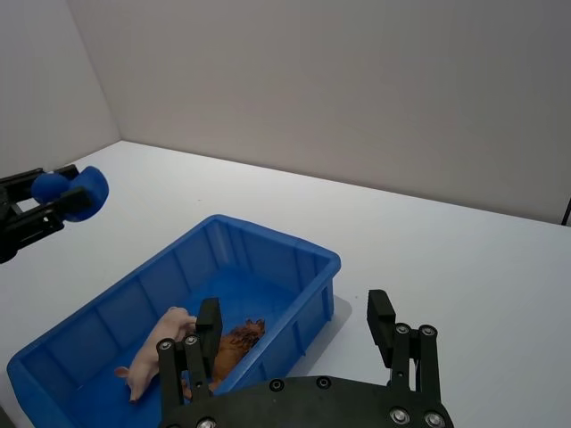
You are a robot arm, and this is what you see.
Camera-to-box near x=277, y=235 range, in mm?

Looks like 367 millimetres.

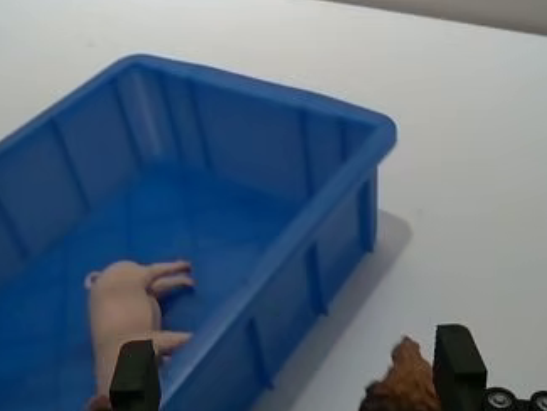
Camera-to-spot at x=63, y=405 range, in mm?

Looks like 298 millimetres.

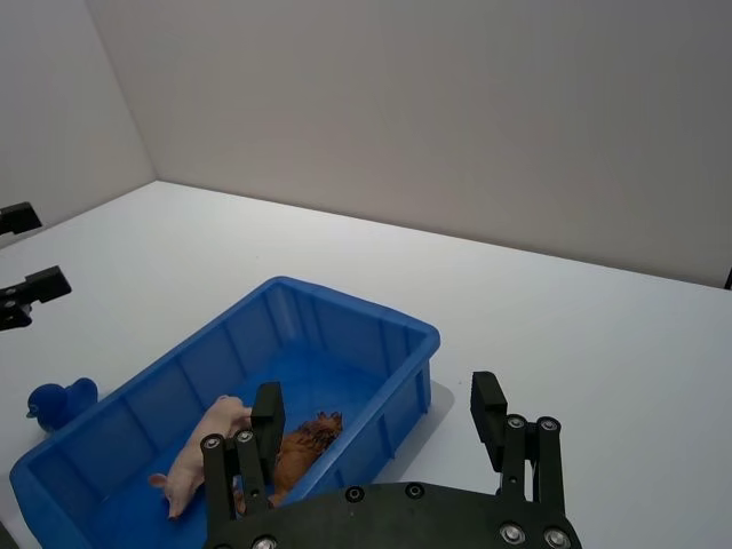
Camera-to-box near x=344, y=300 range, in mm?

Looks like 372 millimetres.

